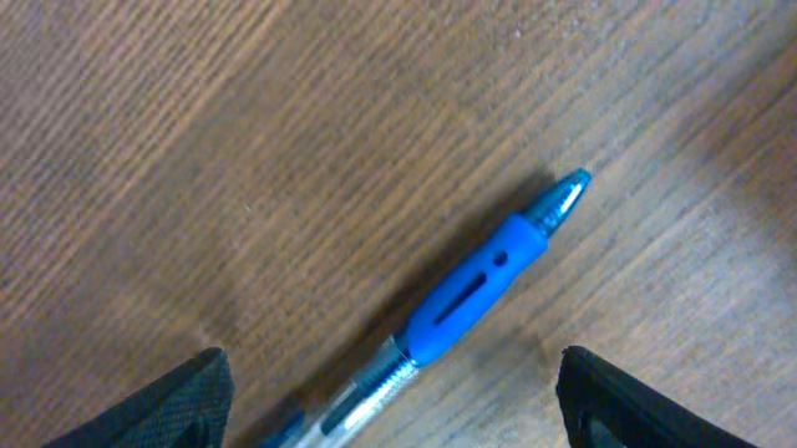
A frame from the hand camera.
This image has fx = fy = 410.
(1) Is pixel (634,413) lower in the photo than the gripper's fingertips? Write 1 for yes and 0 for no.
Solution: 1
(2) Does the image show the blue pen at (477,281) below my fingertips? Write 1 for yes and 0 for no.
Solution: 0
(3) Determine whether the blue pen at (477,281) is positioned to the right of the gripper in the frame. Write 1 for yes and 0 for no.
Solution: 1
